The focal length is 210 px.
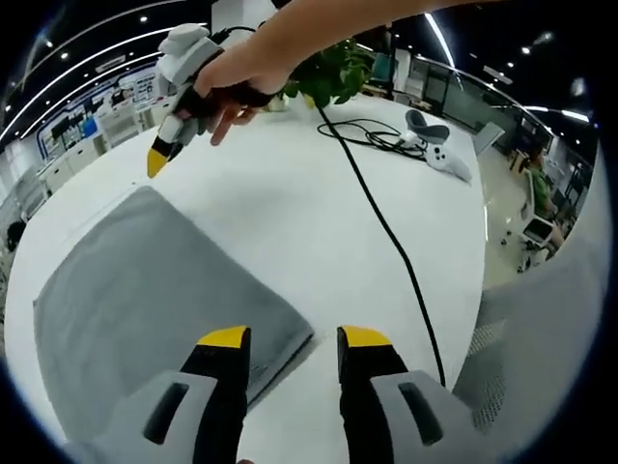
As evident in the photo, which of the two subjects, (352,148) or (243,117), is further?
(352,148)

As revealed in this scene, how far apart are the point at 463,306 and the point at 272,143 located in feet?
1.52

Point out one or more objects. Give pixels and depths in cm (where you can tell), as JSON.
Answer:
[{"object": "black cable", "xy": [389, 232]}, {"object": "white round table", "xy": [290, 203], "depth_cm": 27.9}, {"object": "grey towel", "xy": [145, 290], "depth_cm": 17.2}, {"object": "green plant", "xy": [333, 72], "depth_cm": 41.8}, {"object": "white controller", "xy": [444, 155], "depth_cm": 37.3}]

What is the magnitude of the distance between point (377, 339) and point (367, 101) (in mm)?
1355

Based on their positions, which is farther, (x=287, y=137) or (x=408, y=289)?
(x=287, y=137)

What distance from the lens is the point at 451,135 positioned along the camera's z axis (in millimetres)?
733

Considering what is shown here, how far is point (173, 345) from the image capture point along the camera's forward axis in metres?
0.14

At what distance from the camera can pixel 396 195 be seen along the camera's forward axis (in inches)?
12.06

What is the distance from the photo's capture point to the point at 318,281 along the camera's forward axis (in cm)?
19.7

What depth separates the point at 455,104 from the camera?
360.5cm

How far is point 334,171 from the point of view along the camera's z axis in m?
0.34

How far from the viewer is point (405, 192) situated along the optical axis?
0.31 m

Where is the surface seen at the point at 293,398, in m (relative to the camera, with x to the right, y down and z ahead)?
(-0.008, 0.126, 0.122)

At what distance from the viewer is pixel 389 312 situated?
0.572ft

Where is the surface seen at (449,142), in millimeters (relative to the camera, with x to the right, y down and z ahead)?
(603, -384, 619)

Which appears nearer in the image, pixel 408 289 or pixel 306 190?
pixel 408 289

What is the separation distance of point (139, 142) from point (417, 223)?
906mm

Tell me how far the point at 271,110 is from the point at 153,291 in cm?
68.8
